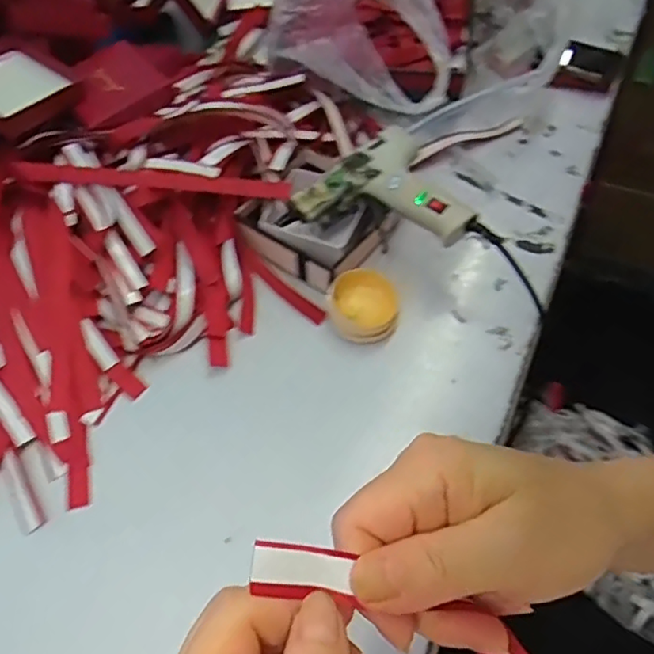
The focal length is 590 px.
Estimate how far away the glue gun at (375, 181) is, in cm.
47.3
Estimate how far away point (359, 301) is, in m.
0.43
